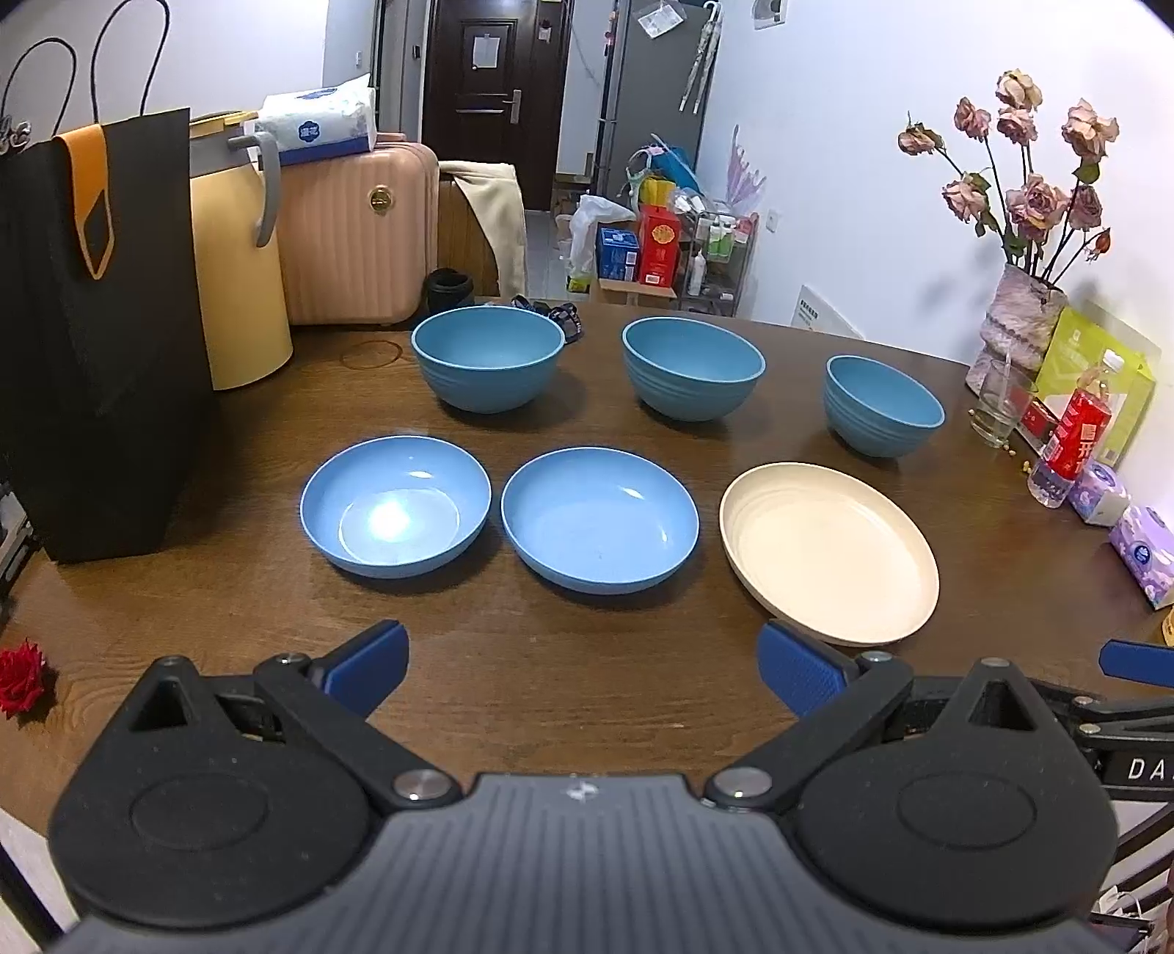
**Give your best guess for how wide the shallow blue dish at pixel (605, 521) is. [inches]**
~5.6 inches

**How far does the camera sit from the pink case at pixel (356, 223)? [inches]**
~21.9 inches

